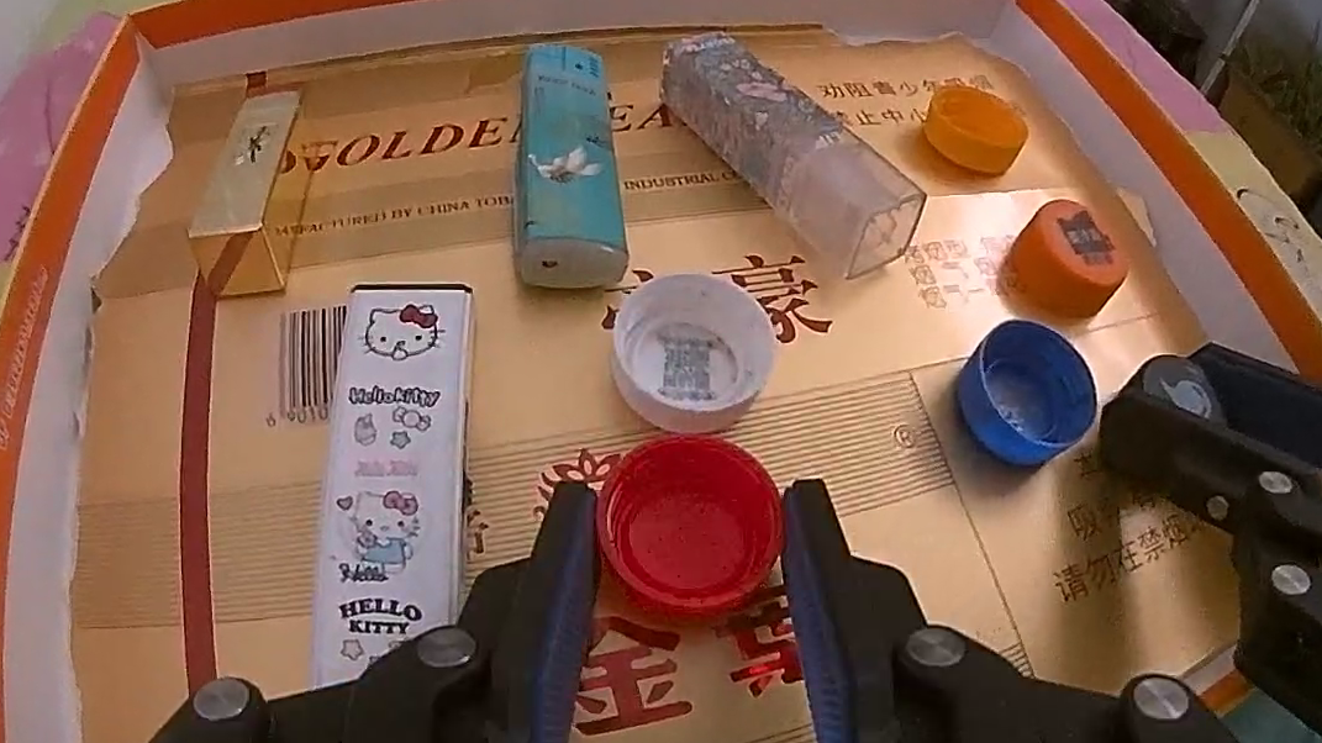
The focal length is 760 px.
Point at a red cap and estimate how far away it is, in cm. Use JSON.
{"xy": [689, 526], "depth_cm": 12.5}
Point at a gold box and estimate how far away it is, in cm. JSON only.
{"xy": [247, 198], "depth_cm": 13.8}
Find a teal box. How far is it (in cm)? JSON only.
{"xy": [568, 168], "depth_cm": 16.2}
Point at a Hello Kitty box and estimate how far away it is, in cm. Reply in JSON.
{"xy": [391, 469], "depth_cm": 11.8}
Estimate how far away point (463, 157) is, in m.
0.18
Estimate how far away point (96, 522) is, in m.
0.11
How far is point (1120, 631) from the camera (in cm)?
12.9
